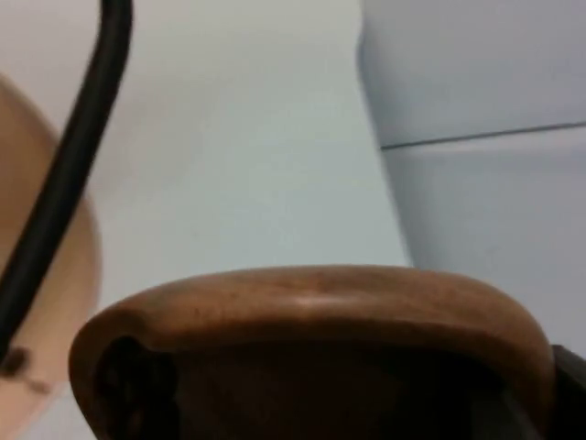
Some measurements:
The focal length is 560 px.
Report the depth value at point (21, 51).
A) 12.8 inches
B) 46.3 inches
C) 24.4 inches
A) 12.8 inches
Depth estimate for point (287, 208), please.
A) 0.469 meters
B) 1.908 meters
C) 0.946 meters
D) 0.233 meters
A) 0.469 meters
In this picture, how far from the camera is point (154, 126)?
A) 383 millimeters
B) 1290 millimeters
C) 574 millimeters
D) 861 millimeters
A) 383 millimeters
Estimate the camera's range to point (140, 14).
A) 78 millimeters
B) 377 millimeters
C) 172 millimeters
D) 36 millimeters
B) 377 millimeters
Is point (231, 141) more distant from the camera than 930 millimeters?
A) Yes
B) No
B) No
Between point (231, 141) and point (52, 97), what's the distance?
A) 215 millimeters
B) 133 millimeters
B) 133 millimeters
